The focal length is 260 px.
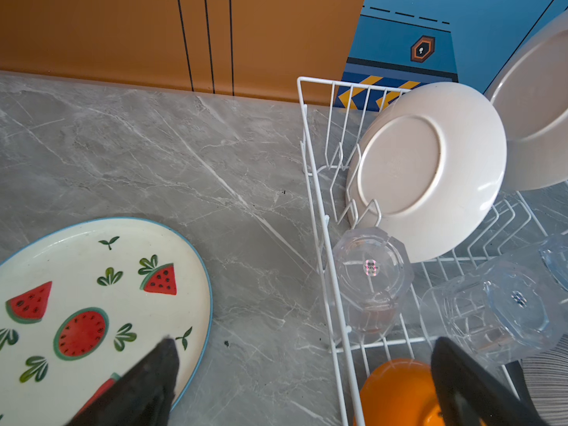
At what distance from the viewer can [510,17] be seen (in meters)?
0.407

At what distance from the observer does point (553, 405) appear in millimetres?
226

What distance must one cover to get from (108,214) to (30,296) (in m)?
0.097

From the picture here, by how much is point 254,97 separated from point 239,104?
0.061m

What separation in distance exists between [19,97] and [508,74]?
0.643m

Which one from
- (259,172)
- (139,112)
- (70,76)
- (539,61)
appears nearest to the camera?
(539,61)

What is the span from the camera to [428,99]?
0.254 meters

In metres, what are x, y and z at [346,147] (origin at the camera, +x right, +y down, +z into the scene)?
(0.109, -0.107, 0.443)

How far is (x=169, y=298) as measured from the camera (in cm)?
27.7

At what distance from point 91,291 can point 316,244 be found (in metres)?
0.237

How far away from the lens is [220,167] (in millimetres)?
386

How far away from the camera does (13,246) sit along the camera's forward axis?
0.980 feet

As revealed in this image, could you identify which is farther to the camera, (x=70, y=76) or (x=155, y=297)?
(x=70, y=76)

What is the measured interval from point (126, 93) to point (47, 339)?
347 millimetres

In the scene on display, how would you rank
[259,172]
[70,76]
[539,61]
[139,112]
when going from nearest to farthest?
[539,61] < [259,172] < [139,112] < [70,76]

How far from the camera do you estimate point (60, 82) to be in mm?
437

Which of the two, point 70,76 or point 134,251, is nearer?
point 134,251

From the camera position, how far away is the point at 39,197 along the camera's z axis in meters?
0.331

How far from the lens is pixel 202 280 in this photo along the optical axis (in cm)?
28.1

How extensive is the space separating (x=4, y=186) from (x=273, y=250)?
318mm

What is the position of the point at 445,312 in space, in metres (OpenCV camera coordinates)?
(0.159, 0.092, 0.247)

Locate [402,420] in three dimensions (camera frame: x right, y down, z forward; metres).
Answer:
(0.088, 0.142, 0.190)
